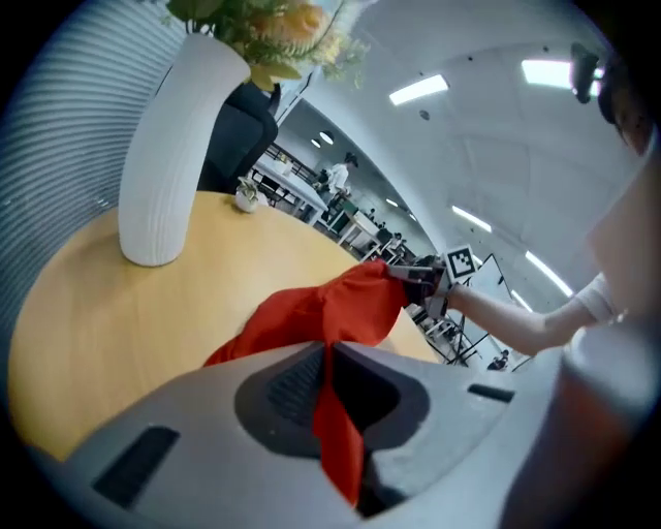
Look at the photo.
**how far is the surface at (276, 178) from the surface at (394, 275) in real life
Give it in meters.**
1.35 metres

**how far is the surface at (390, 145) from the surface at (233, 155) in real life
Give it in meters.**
4.02 metres

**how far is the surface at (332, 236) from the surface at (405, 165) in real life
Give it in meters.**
2.67 metres

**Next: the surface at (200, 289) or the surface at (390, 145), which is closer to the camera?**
the surface at (200, 289)

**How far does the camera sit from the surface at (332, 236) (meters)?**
3.93 metres

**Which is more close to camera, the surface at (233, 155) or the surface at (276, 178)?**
the surface at (233, 155)

